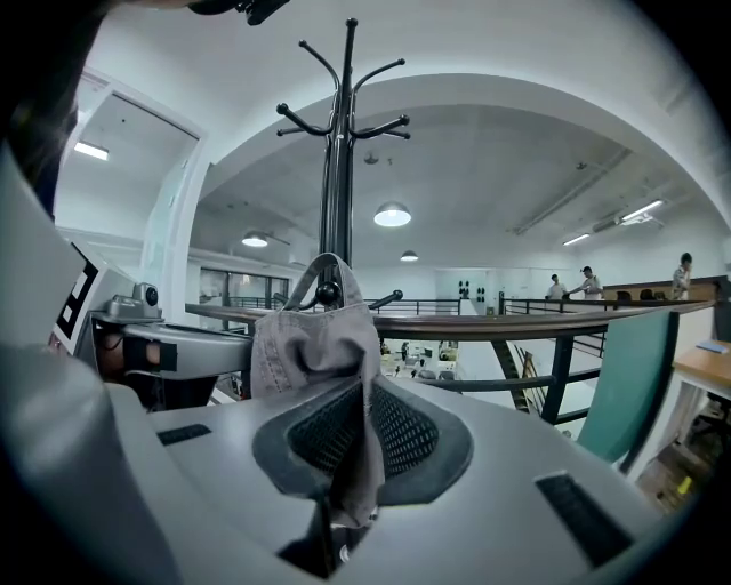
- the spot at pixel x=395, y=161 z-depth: 238.9 centimetres
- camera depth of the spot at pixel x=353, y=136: 27.2 centimetres
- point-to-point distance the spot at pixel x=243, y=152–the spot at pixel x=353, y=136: 137.5 centimetres
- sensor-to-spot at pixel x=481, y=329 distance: 47.0 centimetres
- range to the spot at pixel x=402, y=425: 7.5 centimetres
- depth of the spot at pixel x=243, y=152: 94.6 centimetres
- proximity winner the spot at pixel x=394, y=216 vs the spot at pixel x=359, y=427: the spot at pixel x=359, y=427
